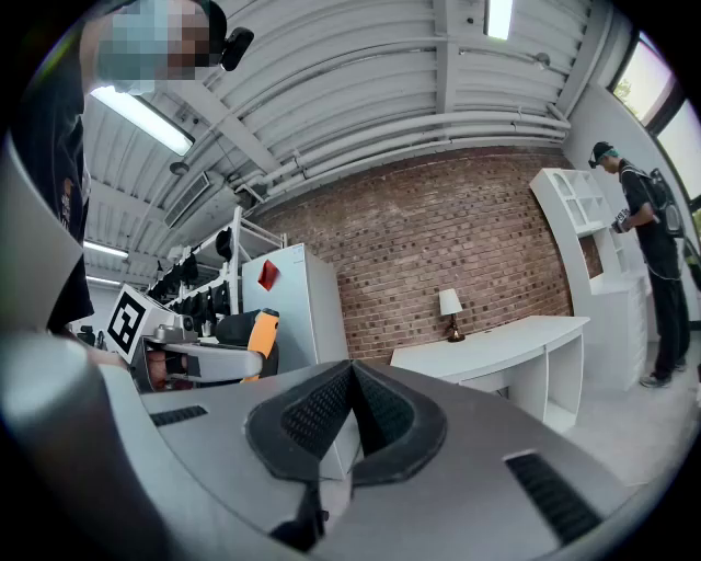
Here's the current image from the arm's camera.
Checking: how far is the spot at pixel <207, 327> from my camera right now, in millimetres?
1197 mm

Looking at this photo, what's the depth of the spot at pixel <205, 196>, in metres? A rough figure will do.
1.56 m

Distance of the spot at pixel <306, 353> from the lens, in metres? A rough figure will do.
0.83 m

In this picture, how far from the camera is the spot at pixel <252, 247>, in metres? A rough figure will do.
1.49 m

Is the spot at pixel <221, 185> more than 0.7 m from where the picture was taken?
yep

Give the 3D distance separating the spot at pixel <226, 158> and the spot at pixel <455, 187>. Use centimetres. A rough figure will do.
260 cm

